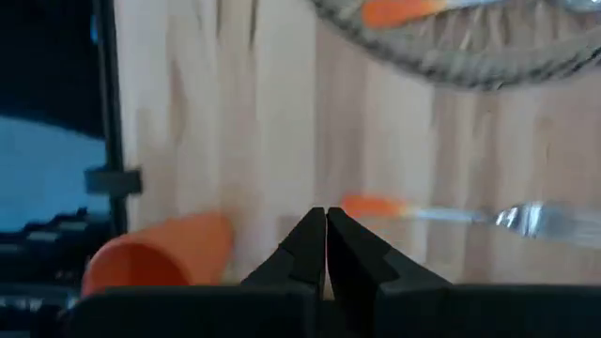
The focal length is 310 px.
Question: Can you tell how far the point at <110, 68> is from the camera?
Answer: Somewhere near 28.1 cm.

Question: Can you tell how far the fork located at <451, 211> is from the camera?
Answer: Somewhere near 26.2 cm.

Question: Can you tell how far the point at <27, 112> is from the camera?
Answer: Somewhere near 29.7 cm.

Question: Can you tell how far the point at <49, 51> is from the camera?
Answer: Somewhere near 28.4 cm.

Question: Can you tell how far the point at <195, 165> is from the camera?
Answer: Somewhere near 28.9 cm.

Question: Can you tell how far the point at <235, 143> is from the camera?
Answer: Somewhere near 28.0 cm.

